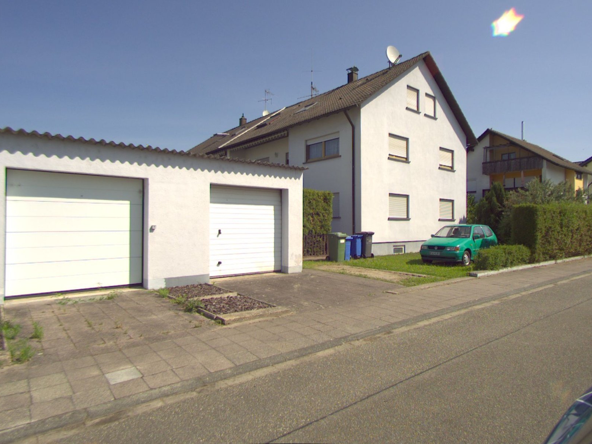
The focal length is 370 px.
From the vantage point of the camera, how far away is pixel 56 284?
6942 millimetres

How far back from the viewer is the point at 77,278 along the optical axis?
716 centimetres

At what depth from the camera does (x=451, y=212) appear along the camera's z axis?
70.9 feet

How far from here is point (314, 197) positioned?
1494 centimetres

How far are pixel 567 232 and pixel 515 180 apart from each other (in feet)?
88.6

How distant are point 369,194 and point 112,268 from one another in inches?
462

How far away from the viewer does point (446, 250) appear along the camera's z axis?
1225 cm

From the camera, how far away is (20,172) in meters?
6.59

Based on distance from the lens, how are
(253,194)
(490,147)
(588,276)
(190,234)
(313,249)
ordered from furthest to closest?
(490,147) > (313,249) > (588,276) > (253,194) > (190,234)

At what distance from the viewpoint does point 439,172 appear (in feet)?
67.5

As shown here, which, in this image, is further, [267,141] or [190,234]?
[267,141]

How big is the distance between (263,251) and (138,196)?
138 inches

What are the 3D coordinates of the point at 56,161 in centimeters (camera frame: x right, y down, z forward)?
(-436, -107, 666)

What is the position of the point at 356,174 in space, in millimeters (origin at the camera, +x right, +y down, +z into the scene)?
(2722, -2062, 16546)

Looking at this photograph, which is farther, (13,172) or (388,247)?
(388,247)

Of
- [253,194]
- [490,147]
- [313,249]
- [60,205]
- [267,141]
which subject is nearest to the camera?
[60,205]

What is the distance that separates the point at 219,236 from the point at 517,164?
3612 cm

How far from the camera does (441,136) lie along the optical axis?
20.7 meters

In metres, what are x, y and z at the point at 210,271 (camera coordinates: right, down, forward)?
(-2.08, 1.15, 8.97)

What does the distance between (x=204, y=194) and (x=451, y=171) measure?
17239 millimetres

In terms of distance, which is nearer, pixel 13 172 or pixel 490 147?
pixel 13 172

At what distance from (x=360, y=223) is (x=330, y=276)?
7.21 m

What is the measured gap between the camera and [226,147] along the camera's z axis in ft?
80.1
